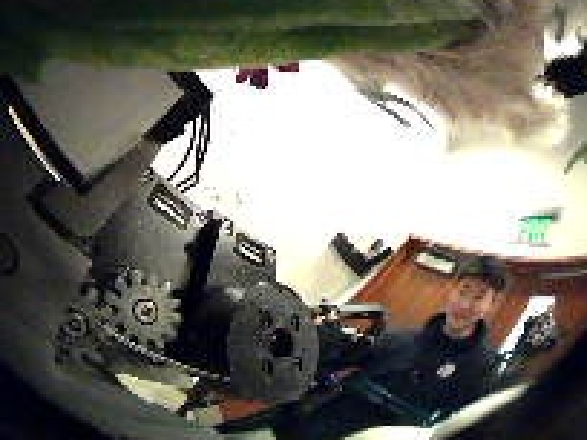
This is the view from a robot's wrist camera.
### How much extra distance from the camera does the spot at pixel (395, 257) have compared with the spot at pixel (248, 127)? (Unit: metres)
The camera's distance to the spot at pixel (395, 257) is greater than its distance to the spot at pixel (248, 127) by 0.59 metres.

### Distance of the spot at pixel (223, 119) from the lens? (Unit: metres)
Seen from the camera, the spot at pixel (223, 119) lies at a depth of 1.02 metres.

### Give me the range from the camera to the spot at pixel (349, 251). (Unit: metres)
The distance from the camera to the spot at pixel (349, 251) is 1.53 metres.

